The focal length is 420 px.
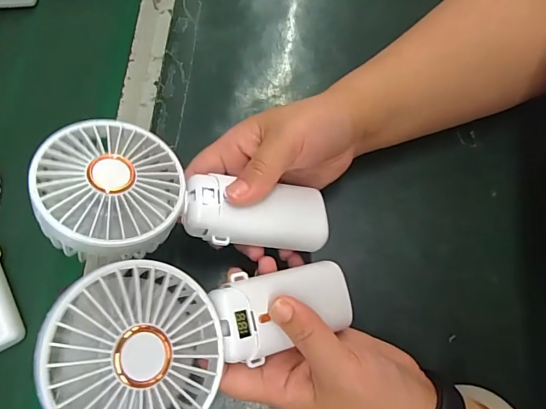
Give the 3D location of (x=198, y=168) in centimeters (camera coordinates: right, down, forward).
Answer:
(-5.2, -2.5, 28.5)

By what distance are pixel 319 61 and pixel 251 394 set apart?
284mm

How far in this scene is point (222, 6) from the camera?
0.398 meters

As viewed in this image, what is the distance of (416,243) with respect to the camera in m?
0.341

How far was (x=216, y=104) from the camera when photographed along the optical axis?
363 millimetres

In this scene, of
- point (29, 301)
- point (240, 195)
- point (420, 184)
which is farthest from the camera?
point (420, 184)

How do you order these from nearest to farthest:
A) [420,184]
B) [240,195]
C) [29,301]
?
1. [240,195]
2. [29,301]
3. [420,184]

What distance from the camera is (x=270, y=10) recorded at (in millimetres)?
401

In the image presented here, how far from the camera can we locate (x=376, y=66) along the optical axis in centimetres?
31.6

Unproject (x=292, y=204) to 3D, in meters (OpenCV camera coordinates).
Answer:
(0.012, 0.000, 0.281)

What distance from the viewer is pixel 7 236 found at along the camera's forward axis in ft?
1.042

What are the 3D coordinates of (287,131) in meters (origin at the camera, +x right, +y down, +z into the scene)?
(0.008, -0.045, 0.264)

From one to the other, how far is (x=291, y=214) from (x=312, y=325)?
7.7 cm

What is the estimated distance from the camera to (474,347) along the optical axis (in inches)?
12.53

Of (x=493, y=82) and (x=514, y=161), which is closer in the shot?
(x=493, y=82)

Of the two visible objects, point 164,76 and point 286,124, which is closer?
point 286,124

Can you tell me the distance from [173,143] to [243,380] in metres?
0.197

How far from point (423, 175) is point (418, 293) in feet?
0.319

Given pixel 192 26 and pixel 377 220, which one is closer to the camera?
pixel 377 220

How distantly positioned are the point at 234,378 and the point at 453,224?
0.213 metres

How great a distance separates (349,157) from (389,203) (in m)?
0.064

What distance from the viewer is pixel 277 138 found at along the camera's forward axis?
0.861 ft

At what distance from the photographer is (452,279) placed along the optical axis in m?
0.334
